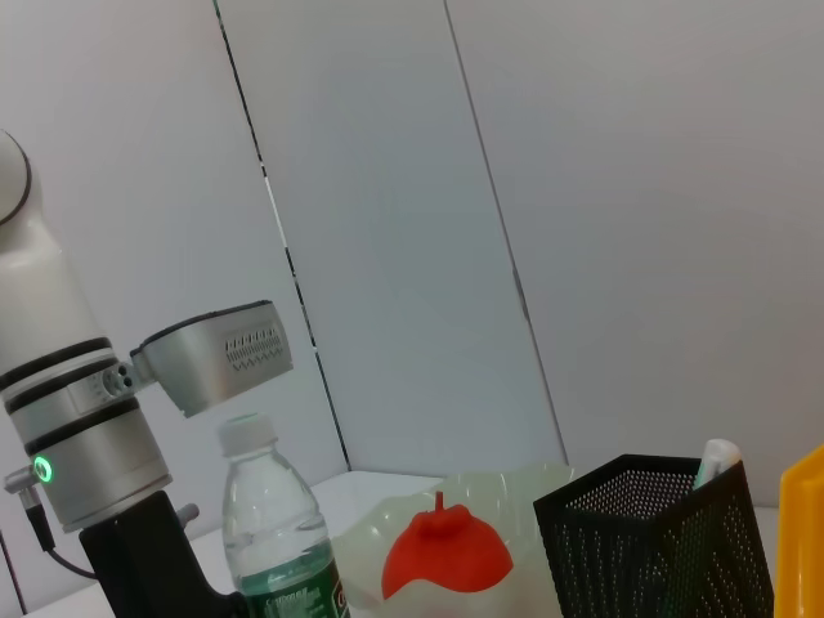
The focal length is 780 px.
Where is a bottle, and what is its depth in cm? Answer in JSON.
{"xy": [276, 534], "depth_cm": 44.4}
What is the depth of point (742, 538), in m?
0.361
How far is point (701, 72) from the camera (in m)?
0.534
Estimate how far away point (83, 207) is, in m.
0.884
